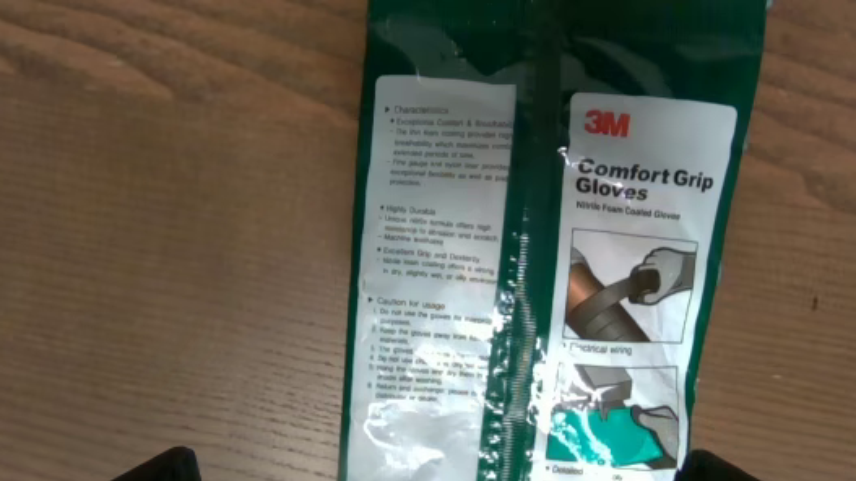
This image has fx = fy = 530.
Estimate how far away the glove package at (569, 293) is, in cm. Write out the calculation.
Actual size ≈ 13.3 cm
Edges: (353, 280), (710, 302)
Size in the image = sqrt((710 - 353)^2 + (302 - 280)^2) = 358 px
Distance = focal length * actual size / size in the image = 530 * 13.3 / 358 = 19.7 cm
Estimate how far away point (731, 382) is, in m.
0.21
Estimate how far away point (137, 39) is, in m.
0.19
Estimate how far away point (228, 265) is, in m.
0.20
